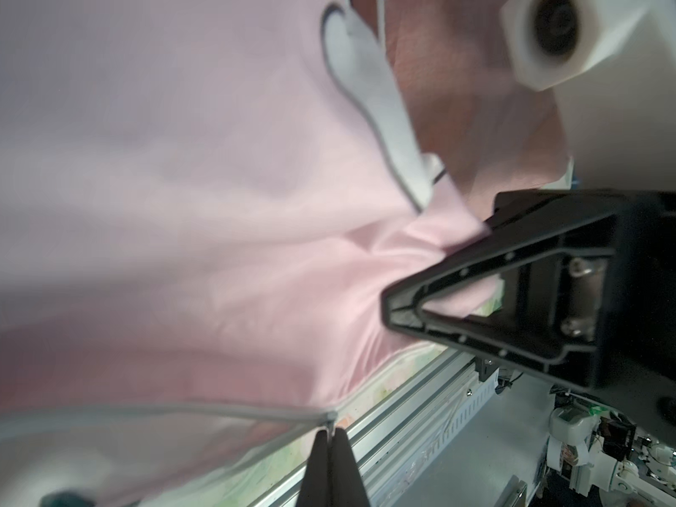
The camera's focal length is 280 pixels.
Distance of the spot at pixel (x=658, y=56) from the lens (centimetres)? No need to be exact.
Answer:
8 cm.
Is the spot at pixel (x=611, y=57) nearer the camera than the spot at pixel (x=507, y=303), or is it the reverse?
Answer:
The spot at pixel (x=611, y=57).
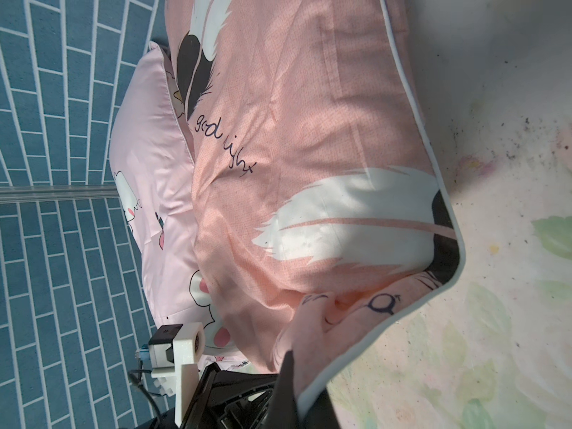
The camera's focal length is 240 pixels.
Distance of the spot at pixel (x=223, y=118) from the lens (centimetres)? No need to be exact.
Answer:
30 cm.
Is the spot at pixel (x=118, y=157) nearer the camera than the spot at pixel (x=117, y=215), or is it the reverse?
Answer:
The spot at pixel (x=118, y=157).
